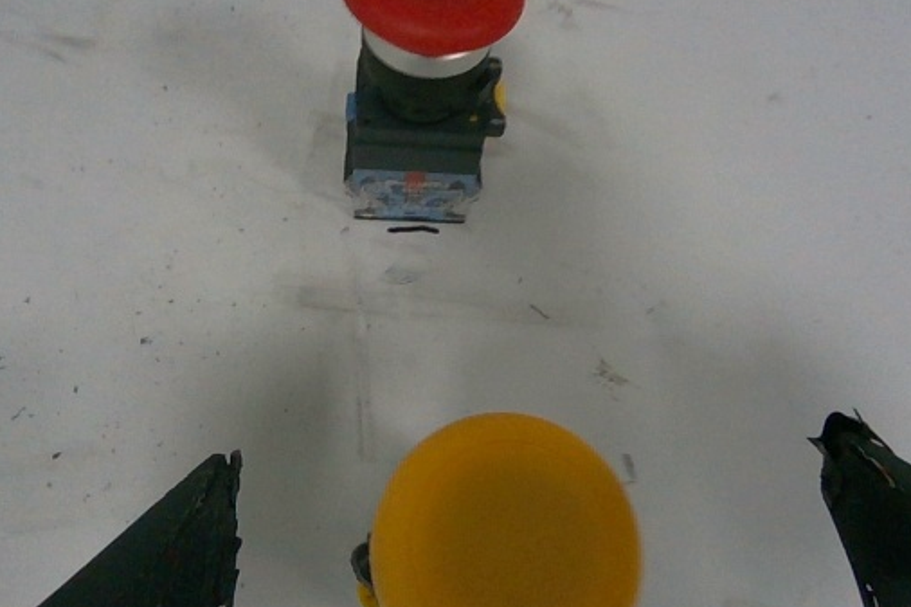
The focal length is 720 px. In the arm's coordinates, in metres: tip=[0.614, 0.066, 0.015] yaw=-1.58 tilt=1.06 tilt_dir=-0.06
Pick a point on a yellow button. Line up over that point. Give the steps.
Yellow button: at (503, 577)
Going straight down, the gripper lands at: (496, 465)
Error right in the image: about 0.001 m
Error up in the image: about -0.015 m
Image right, in the arm's axes = (cos(yaw), sin(yaw)) = (cos(-1.58), sin(-1.58)) = (-0.009, -1.000)
Image up, in the arm's axes = (-sin(yaw), cos(yaw)) = (1.000, -0.009)
Move = error right * image right + error up * image up = 0.001 * (-0.009, -1.000) + (-0.015) * (1.000, -0.009) = (-0.015, -0.001) m
New position = tip + move = (0.614, 0.066) + (-0.015, -0.001) = (0.599, 0.065) m
Length of the move = sqrt((-0.015)^2 + (-0.001)^2) = 0.015 m
Lined up before the move (within 0.02 m)? 0.015 < 0.02, so yes
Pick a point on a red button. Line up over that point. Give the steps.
Red button: at (427, 56)
Going straight down, the gripper lands at: (496, 465)
Error right in the image: about -0.012 m
Error up in the image: about 0.085 m
Image right, in the arm's axes = (cos(yaw), sin(yaw)) = (cos(-1.58), sin(-1.58)) = (-0.009, -1.000)
Image up, in the arm's axes = (-sin(yaw), cos(yaw)) = (1.000, -0.009)
Move = error right * image right + error up * image up = -0.012 * (-0.009, -1.000) + 0.085 * (1.000, -0.009) = (0.085, 0.011) m
New position = tip + move = (0.614, 0.066) + (0.085, 0.011) = (0.699, 0.077) m
Length of the move = sqrt(0.085^2 + 0.011^2) = 0.086 m
Lined up before the move (within 0.02 m)? 0.086 >= 0.02, so no
